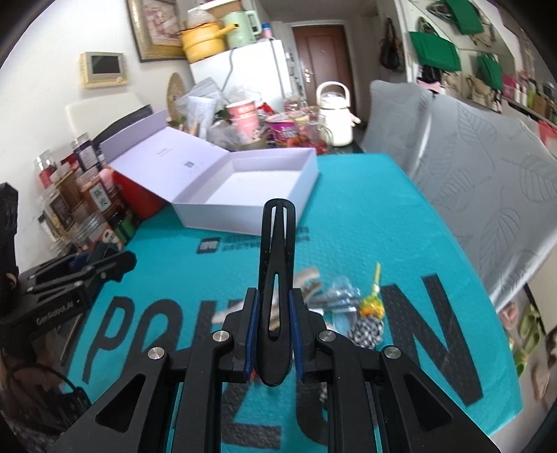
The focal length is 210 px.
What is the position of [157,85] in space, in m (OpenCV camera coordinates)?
(-0.538, -0.702, 0.693)

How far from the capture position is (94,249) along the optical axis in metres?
0.145

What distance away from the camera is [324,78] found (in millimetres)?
2946

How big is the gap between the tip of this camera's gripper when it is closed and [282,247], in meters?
0.031

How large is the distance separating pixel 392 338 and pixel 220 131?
56.8cm

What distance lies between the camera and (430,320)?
17.6cm

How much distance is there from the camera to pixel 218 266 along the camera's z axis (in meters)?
0.306

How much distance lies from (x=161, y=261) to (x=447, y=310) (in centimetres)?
42.9

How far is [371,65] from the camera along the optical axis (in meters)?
2.087

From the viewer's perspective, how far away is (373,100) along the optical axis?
76.3 centimetres

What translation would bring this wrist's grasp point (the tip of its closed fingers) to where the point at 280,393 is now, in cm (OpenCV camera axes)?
(0.5, 11.1, 3.5)

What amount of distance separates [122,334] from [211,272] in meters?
0.176

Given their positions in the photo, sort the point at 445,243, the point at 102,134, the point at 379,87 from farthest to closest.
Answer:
the point at 379,87 → the point at 102,134 → the point at 445,243

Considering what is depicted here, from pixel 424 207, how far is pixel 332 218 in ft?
0.553

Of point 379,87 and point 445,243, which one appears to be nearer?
point 445,243

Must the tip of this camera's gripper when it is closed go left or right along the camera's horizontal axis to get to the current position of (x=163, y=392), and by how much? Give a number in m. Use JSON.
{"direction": "left", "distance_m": 0.037}

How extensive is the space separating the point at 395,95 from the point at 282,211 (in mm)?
895

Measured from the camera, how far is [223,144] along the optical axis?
0.544m

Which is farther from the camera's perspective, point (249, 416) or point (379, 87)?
point (379, 87)

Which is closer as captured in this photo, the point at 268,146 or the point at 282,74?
the point at 268,146

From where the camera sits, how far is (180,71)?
0.854 m

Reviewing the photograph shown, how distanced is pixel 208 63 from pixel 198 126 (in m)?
0.673

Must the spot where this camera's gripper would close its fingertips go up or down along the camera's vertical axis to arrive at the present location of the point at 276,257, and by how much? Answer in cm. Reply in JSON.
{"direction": "up", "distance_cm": 2.4}

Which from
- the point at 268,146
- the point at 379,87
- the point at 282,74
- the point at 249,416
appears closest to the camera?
the point at 249,416

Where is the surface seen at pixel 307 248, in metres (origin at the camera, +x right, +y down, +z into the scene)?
(0.047, 0.016, 0.297)

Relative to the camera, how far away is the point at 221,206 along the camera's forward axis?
0.327 m

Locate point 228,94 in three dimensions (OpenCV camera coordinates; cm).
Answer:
(-18.7, -59.4, 73.3)
